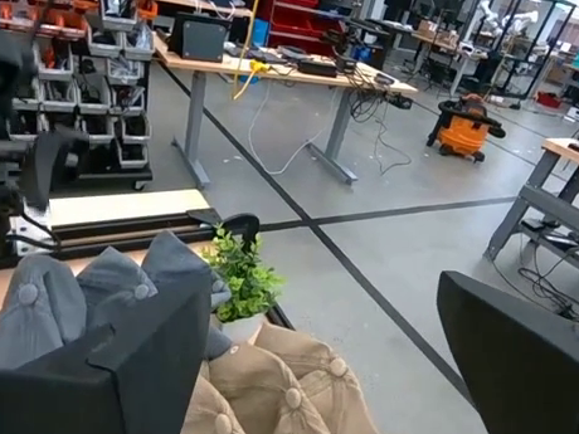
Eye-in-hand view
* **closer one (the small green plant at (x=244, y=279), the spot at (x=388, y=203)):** the small green plant at (x=244, y=279)
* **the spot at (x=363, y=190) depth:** 3.17 meters
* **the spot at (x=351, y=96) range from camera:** 3.04 meters
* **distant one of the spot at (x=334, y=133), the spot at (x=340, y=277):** the spot at (x=334, y=133)
